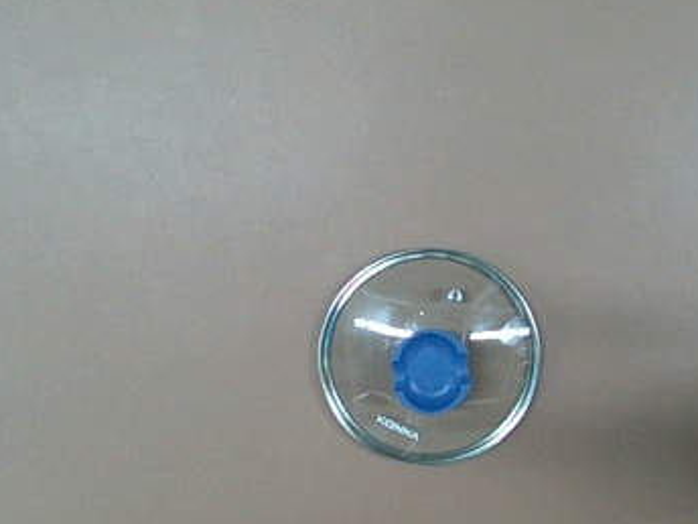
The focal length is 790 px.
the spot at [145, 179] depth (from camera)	619 millimetres
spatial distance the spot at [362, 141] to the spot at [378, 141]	12 millimetres
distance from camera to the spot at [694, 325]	596 millimetres
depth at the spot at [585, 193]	597 millimetres
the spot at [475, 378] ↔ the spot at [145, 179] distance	296 millimetres
